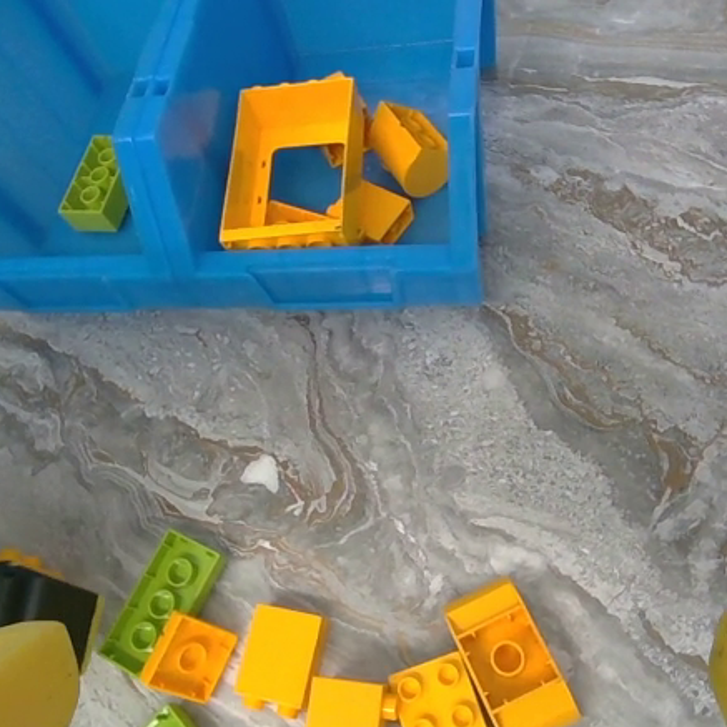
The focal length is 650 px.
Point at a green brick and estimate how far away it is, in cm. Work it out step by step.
Position in the image: (182, 573)
Edge pixels: (127, 669), (199, 544)
Apparent size = sqrt((199 - 127)**2 + (669 - 544)**2) = 144 px
True size ~ 6.3 cm
Depth = focal length * true size / apparent size = 650 * 6.3 / 144 = 28.4 cm
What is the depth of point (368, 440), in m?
0.330
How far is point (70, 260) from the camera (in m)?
0.342
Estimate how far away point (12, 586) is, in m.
0.238
